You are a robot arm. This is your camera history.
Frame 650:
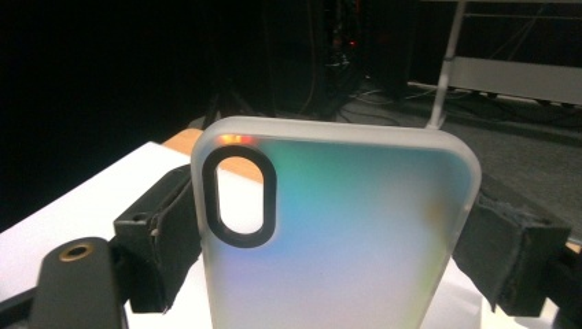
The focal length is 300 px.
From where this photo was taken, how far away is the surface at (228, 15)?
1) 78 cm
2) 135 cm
2) 135 cm
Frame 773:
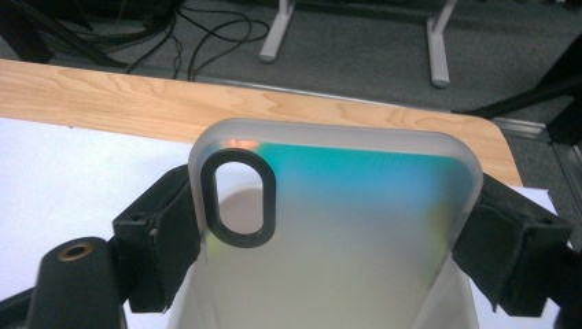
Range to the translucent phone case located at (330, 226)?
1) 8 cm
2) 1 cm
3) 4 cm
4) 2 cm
1) 8 cm
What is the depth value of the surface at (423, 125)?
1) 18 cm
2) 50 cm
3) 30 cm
3) 30 cm
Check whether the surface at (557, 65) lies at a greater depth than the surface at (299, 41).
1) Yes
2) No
2) No
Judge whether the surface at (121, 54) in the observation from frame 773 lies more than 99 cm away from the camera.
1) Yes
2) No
1) Yes
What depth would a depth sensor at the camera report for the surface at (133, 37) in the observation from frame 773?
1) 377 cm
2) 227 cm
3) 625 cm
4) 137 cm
4) 137 cm
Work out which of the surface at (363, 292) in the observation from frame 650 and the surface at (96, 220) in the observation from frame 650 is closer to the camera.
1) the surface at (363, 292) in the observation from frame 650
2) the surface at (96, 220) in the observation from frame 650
1) the surface at (363, 292) in the observation from frame 650
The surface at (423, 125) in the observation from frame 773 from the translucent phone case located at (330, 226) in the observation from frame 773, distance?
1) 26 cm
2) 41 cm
1) 26 cm
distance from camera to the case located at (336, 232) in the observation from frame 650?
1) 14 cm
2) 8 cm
2) 8 cm
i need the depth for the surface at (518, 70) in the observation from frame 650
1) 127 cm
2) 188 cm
1) 127 cm
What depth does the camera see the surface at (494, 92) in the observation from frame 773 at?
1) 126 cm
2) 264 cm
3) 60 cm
1) 126 cm
